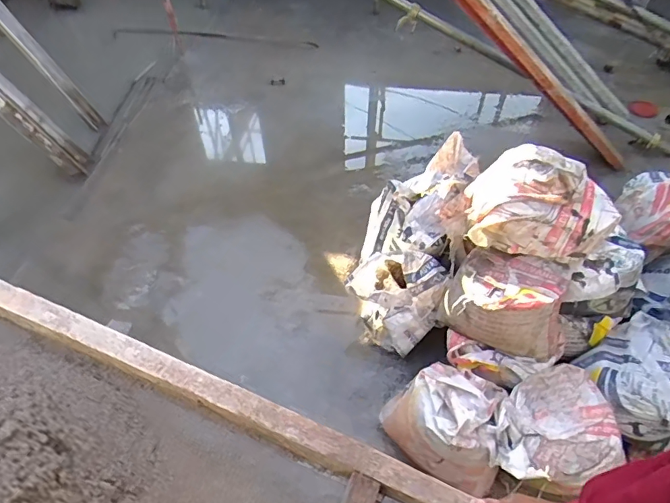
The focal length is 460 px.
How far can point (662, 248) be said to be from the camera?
1.665m

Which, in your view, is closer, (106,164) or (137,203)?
(137,203)

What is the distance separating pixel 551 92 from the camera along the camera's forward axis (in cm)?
196.4

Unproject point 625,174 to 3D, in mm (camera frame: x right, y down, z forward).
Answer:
(1424, -375, 2261)

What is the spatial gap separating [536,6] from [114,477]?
2.719 m

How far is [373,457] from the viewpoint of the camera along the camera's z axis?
0.659 meters

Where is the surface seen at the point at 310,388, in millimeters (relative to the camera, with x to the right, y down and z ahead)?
(-82, 452, 1530)

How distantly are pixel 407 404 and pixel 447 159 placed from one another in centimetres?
111.3

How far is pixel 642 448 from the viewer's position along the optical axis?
1.348m

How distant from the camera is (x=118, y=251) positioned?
2.044 meters

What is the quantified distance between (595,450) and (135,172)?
216.3 cm

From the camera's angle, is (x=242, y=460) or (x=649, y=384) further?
(x=649, y=384)

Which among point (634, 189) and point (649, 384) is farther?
point (634, 189)

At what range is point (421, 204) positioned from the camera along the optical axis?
1.614 meters

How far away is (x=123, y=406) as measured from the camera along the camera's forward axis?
2.315 ft

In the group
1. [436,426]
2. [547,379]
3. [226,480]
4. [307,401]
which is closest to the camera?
[226,480]

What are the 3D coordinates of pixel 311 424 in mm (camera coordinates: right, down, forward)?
(-35, 254, 677)

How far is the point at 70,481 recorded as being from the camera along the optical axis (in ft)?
2.044

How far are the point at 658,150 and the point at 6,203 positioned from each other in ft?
10.423

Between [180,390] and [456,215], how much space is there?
1.083 m

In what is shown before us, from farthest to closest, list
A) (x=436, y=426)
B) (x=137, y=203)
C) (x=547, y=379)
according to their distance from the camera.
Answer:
(x=137, y=203) > (x=547, y=379) > (x=436, y=426)

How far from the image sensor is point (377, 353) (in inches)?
64.48

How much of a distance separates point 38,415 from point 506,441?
106.6cm
